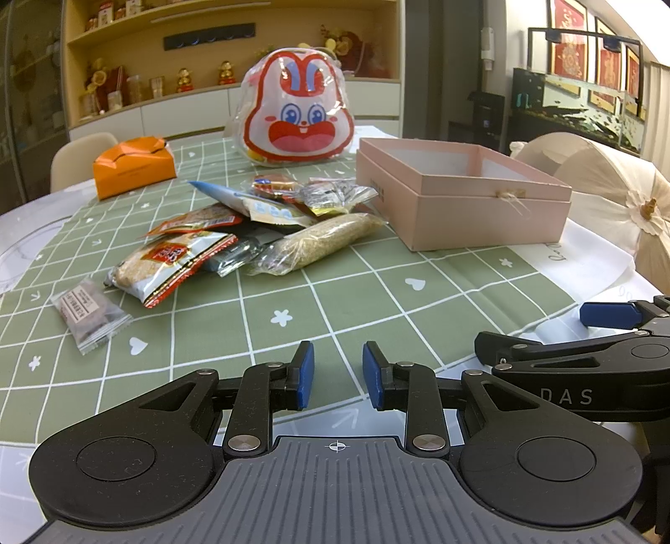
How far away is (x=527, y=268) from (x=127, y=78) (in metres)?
1.81

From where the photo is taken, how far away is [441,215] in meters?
0.25

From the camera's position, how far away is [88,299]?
0.633 feet

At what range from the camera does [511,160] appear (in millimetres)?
356

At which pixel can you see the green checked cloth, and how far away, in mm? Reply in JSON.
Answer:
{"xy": [318, 301], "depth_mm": 212}

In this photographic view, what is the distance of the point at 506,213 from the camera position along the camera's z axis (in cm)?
26.2

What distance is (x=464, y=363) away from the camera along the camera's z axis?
0.17 m

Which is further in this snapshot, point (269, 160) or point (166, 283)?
point (269, 160)

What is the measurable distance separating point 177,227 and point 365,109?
1426 mm

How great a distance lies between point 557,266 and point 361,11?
5.971 ft

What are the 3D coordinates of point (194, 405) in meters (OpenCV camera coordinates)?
(-0.037, 0.034, 0.072)

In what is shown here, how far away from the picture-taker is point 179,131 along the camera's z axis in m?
1.20

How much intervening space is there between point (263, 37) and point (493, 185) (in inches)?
64.72

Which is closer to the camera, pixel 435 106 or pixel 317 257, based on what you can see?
pixel 317 257

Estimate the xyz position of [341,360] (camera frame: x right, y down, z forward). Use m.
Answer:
(0.003, 0.047, 0.172)

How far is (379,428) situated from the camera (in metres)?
0.14

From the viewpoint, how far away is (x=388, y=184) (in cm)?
29.8

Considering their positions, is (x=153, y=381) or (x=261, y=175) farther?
(x=261, y=175)
